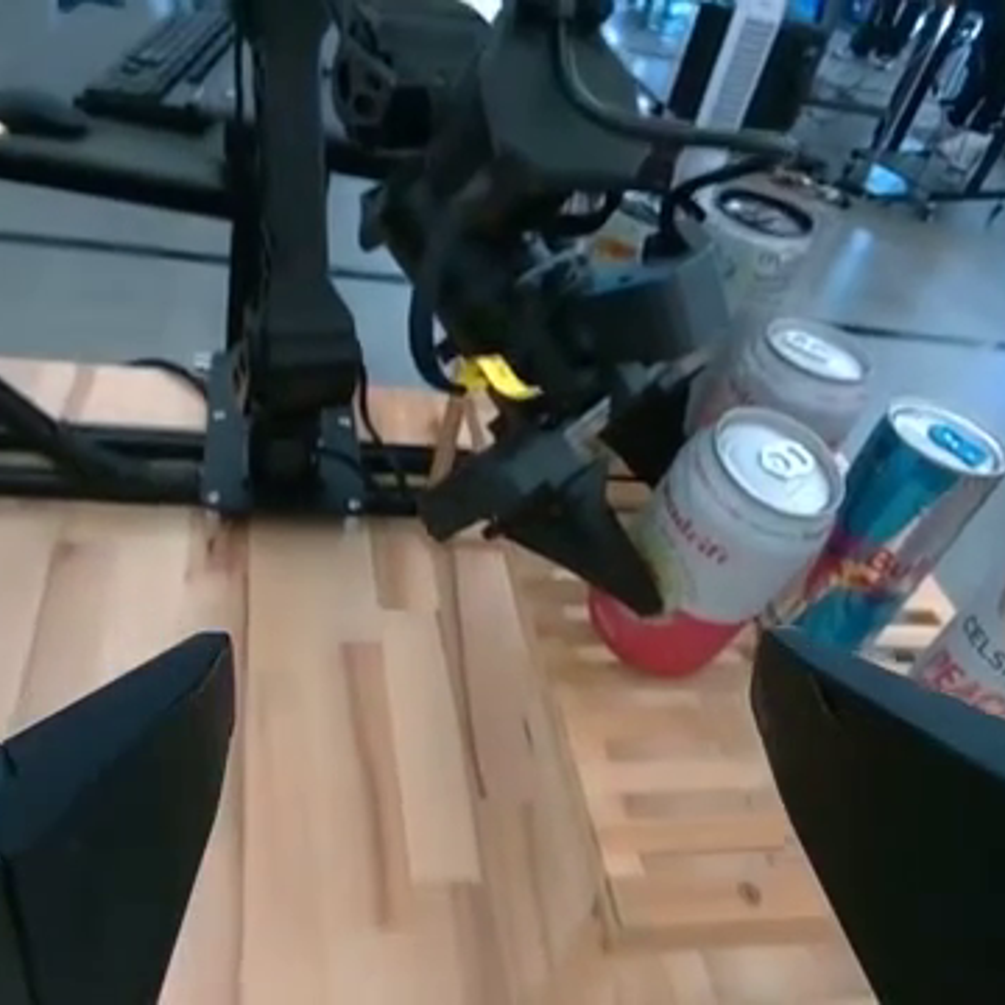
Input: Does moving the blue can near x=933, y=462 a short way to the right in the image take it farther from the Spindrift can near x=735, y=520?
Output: yes
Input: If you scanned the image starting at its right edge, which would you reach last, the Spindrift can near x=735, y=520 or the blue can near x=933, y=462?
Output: the Spindrift can
